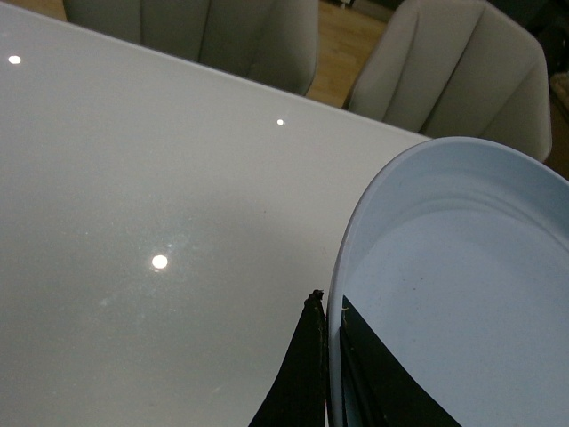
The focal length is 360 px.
Judging from the image, how far is the spot at pixel (18, 171) from the plate near (462, 267), in millimeters? Just the number. -> 451
How far off is the plate near (462, 267) from whoever took this picture, in millimeters? Just the number. -> 148
Guess how far the spot at pixel (18, 171) is from the lens. I need it in millimeters. Just the number. -> 392
Find the depth of the spot at pixel (308, 77). I need it in millimeters. Just the number. -> 668
